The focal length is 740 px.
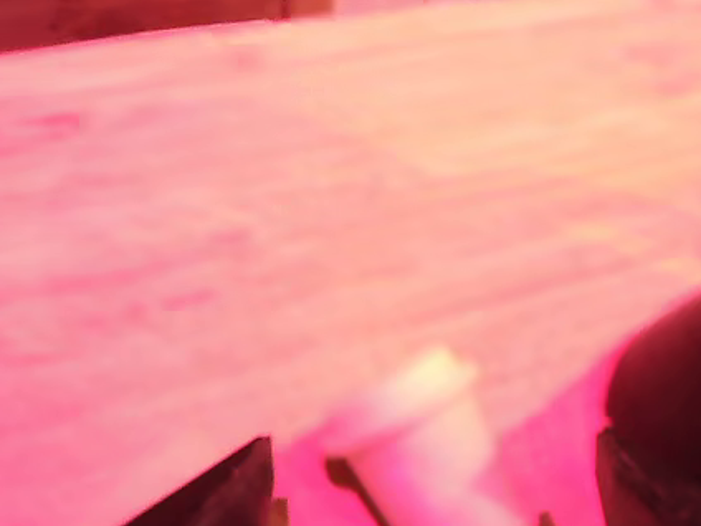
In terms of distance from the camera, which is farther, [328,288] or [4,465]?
[328,288]

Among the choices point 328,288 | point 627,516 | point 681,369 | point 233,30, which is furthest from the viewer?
point 233,30

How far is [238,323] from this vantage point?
18.2cm

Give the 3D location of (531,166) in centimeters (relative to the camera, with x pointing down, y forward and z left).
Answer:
(-2.8, 21.3, -5.2)

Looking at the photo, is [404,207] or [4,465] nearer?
[4,465]

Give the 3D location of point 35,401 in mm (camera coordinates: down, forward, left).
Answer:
(31, 169, 69)

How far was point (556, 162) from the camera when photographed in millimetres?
215

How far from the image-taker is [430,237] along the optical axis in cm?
19.9

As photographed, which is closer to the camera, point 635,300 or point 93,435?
point 93,435

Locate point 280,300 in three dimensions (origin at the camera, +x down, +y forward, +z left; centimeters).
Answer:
(0.9, 18.6, 1.7)

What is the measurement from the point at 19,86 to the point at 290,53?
0.071 metres

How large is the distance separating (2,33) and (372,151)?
25.7cm

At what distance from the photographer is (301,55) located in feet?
0.710

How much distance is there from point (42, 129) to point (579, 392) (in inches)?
5.97

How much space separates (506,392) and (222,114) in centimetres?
10.5

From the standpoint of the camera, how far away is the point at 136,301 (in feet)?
0.594

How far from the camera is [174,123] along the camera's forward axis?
20.1 cm

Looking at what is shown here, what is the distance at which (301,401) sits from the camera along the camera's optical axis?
0.177 m

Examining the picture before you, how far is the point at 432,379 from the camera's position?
0.144 metres

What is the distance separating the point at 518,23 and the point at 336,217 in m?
0.091

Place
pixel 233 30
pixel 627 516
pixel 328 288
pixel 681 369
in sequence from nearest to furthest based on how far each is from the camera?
pixel 627 516 → pixel 681 369 → pixel 328 288 → pixel 233 30

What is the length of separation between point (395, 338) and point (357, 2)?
106.7 cm

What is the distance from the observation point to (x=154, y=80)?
20.6 cm
